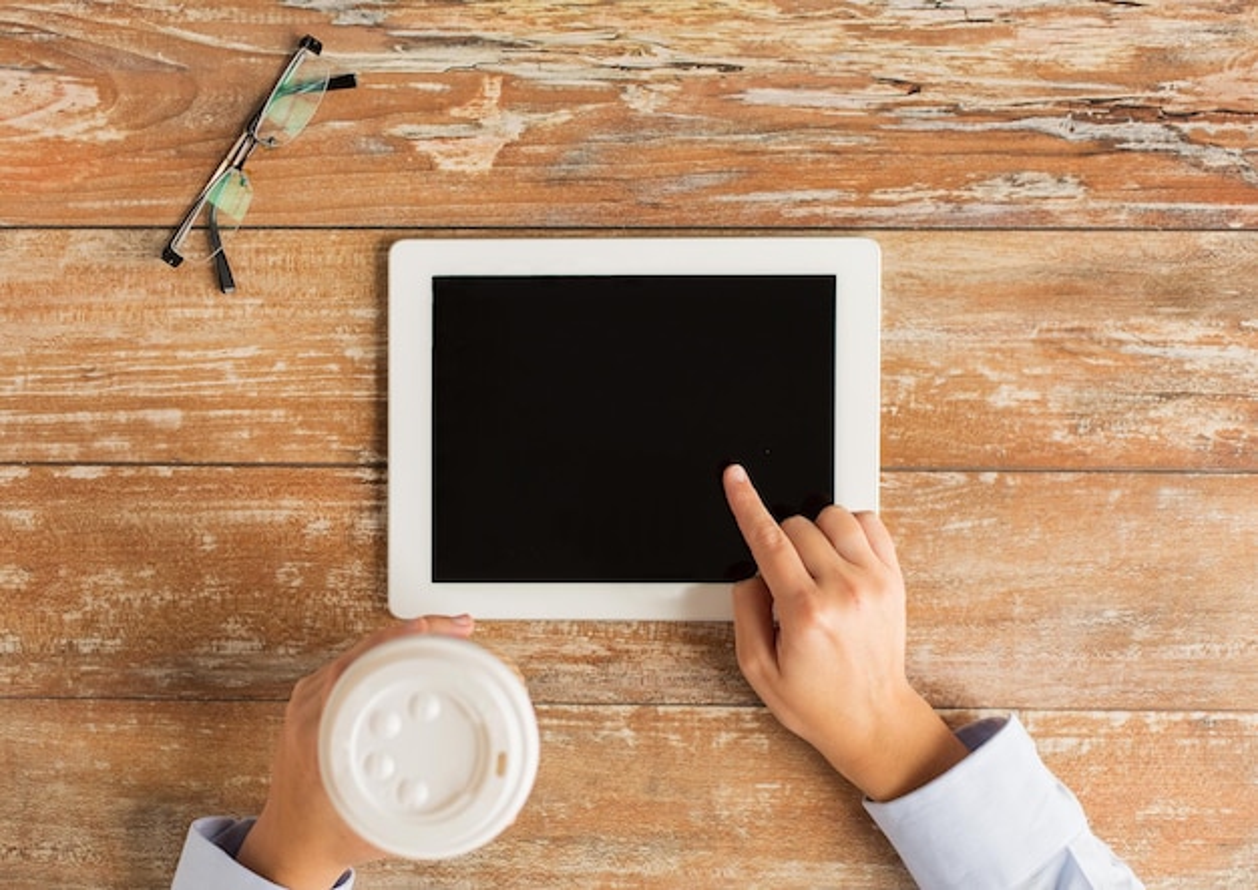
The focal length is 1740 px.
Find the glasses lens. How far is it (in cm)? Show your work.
Position in the image: (294, 101)
Opposite edges: (266, 143), (320, 59)
Apparent size = sqrt((320 - 266)^2 + (143 - 59)^2) = 100 px
Real size: about 5.0 cm
Distance = focal length * real size / apparent size = 1740 * 5.0 / 100 = 87.0 cm
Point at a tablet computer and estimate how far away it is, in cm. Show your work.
Position in the image: (617, 414)
Opposite edges: (388, 483), (875, 338)
Apparent size = sqrt((875 - 388)^2 + (483 - 338)^2) = 508 px
Real size: about 24.9 cm
Distance = focal length * real size / apparent size = 1740 * 24.9 / 508 = 85.3 cm
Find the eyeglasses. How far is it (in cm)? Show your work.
Position in the image: (232, 169)
Opposite edges: (175, 266), (322, 45)
Apparent size = sqrt((322 - 175)^2 + (266 - 45)^2) = 265 px
Real size: about 13.3 cm
Distance = focal length * real size / apparent size = 1740 * 13.3 / 265 = 87.3 cm
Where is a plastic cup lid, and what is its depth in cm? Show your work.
Position in the image: (429, 746)
Opposite edges: (425, 858), (431, 635)
Apparent size = sqrt((431 - 425)^2 + (858 - 635)^2) = 223 px
Real size: about 9.1 cm
Distance = focal length * real size / apparent size = 1740 * 9.1 / 223 = 71.0 cm
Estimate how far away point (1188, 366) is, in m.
0.871
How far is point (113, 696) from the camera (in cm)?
88.2
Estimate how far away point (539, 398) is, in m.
0.853
